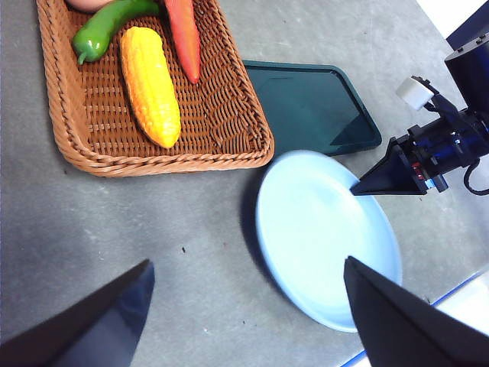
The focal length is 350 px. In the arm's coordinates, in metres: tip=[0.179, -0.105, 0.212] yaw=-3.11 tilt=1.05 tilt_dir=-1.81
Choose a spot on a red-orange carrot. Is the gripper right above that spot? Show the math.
Red-orange carrot: pixel (183, 37)
Going straight down, the gripper lands at: (145, 362)
Error right in the picture: about -0.024 m (measured parallel to the ground, though from here the point appears right of the landing spot)
Error up in the picture: about 0.329 m
Picture right, in the arm's axes = (cos(yaw), sin(yaw)) = (cos(-3.11), sin(-3.11)) = (-1.000, -0.032)
Picture up, in the arm's axes = (-sin(yaw), cos(yaw)) = (0.032, -1.000)
Move = error right * picture right + error up * picture up = -0.024 * (-1.000, -0.032) + 0.329 * (0.032, -1.000) = (0.035, -0.328) m
Target = tip + move = (0.179, -0.105) + (0.035, -0.328) = (0.214, -0.433) m
Distance to move = sqrt(0.035^2 + (-0.328)^2) = 0.330 m
Lined up (within 0.02 m)? 0.330 >= 0.02, so no
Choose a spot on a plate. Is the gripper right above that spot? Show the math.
Plate: pixel (321, 237)
Going straight down, the gripper lands at: (145, 362)
Error right in the picture: about 0.178 m
Error up in the picture: about 0.140 m
Picture right, in the arm's axes = (cos(yaw), sin(yaw)) = (cos(-3.11), sin(-3.11)) = (-1.000, -0.032)
Picture up, in the arm's axes = (-sin(yaw), cos(yaw)) = (0.032, -1.000)
Move = error right * picture right + error up * picture up = 0.178 * (-1.000, -0.032) + 0.140 * (0.032, -1.000) = (-0.174, -0.146) m
Target = tip + move = (0.179, -0.105) + (-0.174, -0.146) = (0.005, -0.251) m
Distance to move = sqrt((-0.174)^2 + (-0.146)^2) = 0.227 m
Lined up (within 0.02 m)? 0.227 >= 0.02, so no
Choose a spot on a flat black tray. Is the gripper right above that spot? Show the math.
Flat black tray: pixel (313, 107)
Going straight down, the gripper lands at: (145, 362)
Error right in the picture: about 0.186 m
Error up in the picture: about 0.354 m
Picture right, in the arm's axes = (cos(yaw), sin(yaw)) = (cos(-3.11), sin(-3.11)) = (-1.000, -0.032)
Picture up, in the arm's axes = (-sin(yaw), cos(yaw)) = (0.032, -1.000)
Move = error right * picture right + error up * picture up = 0.186 * (-1.000, -0.032) + 0.354 * (0.032, -1.000) = (-0.175, -0.360) m
Target = tip + move = (0.179, -0.105) + (-0.175, -0.360) = (0.004, -0.465) m
Distance to move = sqrt((-0.175)^2 + (-0.360)^2) = 0.400 m
Lined up (within 0.02 m)? 0.400 >= 0.02, so no
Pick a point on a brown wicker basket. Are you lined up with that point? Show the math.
Brown wicker basket: pixel (84, 157)
Going straight down, the gripper lands at: (145, 362)
Error right in the picture: about -0.079 m
Error up in the picture: about 0.119 m
Picture right, in the arm's axes = (cos(yaw), sin(yaw)) = (cos(-3.11), sin(-3.11)) = (-1.000, -0.032)
Picture up, in the arm's axes = (-sin(yaw), cos(yaw)) = (0.032, -1.000)
Move = error right * picture right + error up * picture up = -0.079 * (-1.000, -0.032) + 0.119 * (0.032, -1.000) = (0.083, -0.116) m
Target = tip + move = (0.179, -0.105) + (0.083, -0.116) = (0.262, -0.221) m
Distance to move = sqrt(0.083^2 + (-0.116)^2) = 0.143 m
Lined up (within 0.02 m)? 0.143 >= 0.02, so no
